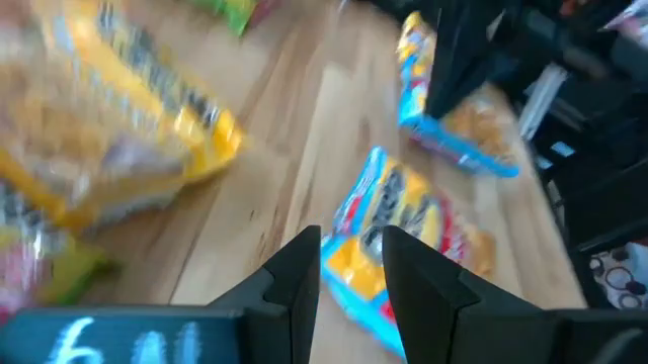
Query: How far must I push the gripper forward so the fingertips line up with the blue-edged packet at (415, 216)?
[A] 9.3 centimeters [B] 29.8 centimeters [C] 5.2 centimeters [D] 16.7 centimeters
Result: A
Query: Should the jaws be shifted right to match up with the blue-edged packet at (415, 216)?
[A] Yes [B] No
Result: A
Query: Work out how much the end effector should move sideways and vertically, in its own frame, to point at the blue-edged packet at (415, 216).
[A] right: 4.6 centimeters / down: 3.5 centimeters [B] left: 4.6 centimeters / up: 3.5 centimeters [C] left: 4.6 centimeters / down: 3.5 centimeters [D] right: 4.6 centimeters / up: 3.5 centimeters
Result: A
